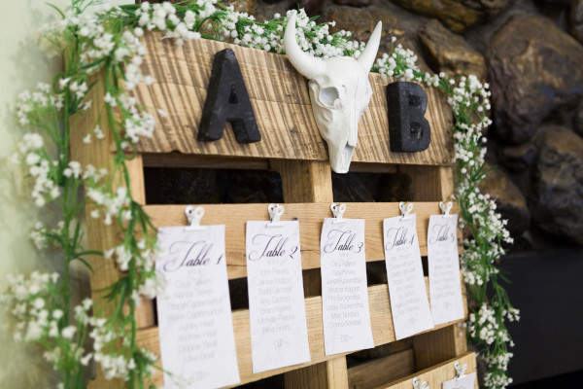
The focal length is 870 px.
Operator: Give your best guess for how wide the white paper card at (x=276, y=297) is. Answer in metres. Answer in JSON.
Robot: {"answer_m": 0.11}
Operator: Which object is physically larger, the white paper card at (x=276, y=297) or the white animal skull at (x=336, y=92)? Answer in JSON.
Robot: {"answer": "white animal skull"}
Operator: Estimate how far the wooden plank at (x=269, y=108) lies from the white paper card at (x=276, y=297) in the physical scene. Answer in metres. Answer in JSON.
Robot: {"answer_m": 0.40}
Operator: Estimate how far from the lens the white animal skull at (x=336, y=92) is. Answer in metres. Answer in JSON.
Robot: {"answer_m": 1.87}
